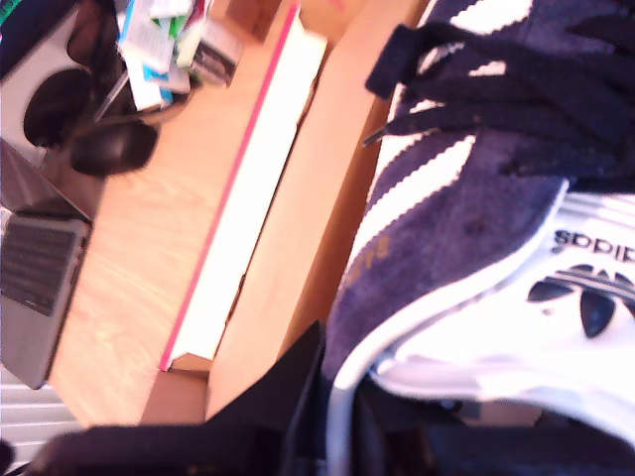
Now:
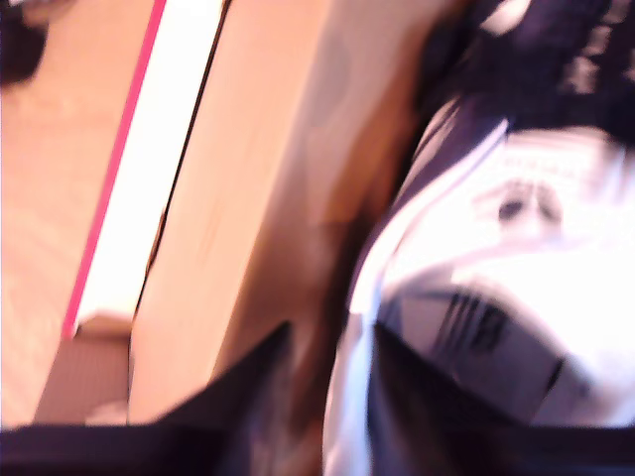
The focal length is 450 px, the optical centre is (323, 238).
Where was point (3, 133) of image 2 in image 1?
[118, 208]
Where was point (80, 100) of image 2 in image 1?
[181, 187]
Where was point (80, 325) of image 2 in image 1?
[172, 363]
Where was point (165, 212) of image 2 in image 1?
[241, 277]
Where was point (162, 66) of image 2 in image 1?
[246, 169]
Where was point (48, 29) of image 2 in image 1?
[159, 130]
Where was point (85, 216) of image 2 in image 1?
[179, 277]
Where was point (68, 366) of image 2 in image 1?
[164, 393]
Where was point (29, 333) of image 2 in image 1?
[126, 370]
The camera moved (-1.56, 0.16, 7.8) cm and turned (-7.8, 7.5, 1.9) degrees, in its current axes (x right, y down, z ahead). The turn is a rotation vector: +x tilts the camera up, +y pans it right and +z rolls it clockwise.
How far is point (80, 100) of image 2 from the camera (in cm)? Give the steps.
In image 1: (181, 187)
Lens distortion: small
Corrected for the turn = (181, 187) rotated by (7.8, -7.5, -1.9) degrees = (105, 125)
Parallax in x = 105 − 80 = 25 px
Pixels from centre = 105 − 323 = -218 px
Depth = (focal length × move right − pixels from centre × move ahead) / parallax = (450 × (-1.56) − (-218) × 7.8) / 25 = (-702 − (-1700.4)) / 25 = 998.4 / 25 = 39.9 cm
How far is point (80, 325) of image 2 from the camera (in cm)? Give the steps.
In image 1: (172, 363)
Lens distortion: small
Corrected for the turn = (172, 363) rotated by (7.8, -7.5, -1.9) degrees = (112, 310)
Parallax in x = 112 − 80 = 32 px
Pixels from centre = 112 − 323 = -211 px
Depth = (focal length × move right − pixels from centre × move ahead) / parallax = (450 × (-1.56) − (-211) × 7.8) / 32 = (-702 − (-1645.8)) / 32 = 943.8 / 32 = 29.5 cm
